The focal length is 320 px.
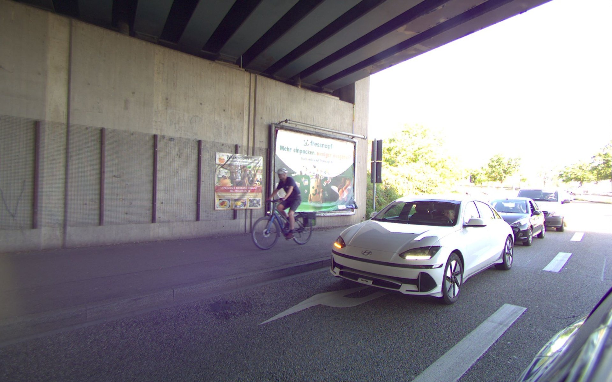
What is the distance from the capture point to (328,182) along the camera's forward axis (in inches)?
431

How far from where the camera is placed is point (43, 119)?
6.10m

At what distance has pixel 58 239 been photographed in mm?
6288

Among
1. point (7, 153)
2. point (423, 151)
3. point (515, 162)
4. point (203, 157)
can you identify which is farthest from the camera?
point (423, 151)

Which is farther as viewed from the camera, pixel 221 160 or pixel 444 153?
pixel 444 153

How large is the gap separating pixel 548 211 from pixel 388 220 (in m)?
11.7

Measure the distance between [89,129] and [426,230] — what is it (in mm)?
6774

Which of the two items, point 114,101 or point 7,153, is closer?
point 7,153

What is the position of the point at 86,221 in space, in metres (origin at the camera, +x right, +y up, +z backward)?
(-4.47, -0.68, -6.56)

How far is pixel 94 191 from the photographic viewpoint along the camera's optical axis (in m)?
6.64

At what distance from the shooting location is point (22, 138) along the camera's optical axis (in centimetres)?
590

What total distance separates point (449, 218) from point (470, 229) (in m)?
0.34

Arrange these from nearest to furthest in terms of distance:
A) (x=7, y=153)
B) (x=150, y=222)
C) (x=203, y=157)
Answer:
1. (x=7, y=153)
2. (x=150, y=222)
3. (x=203, y=157)

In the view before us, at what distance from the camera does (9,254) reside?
5562mm

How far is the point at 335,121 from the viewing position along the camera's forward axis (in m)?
11.3

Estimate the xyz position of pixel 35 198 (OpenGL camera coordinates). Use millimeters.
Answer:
(-5055, -203, -6015)

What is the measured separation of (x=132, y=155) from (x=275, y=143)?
3862 millimetres

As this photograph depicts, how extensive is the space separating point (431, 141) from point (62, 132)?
56058 millimetres

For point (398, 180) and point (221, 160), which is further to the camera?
point (398, 180)

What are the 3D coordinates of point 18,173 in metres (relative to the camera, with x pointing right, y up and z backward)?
(-5.25, 0.24, -5.87)

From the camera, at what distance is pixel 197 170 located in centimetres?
805

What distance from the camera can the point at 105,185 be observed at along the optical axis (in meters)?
6.78

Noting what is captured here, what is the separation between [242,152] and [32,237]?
486 centimetres
